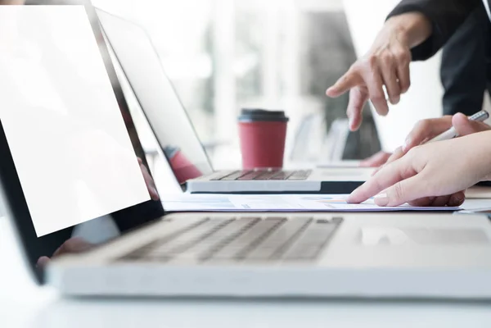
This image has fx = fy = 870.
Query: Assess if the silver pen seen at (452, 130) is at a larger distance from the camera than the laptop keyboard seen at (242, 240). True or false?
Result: True
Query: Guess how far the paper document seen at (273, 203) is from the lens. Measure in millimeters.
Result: Close to 729 mm.
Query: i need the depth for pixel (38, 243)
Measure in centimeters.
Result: About 53.5 cm from the camera.
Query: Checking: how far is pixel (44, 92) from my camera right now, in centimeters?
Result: The camera is 58.6 cm from pixel (44, 92).
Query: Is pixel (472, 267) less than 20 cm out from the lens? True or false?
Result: False
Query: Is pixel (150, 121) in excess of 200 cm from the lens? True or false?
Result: False
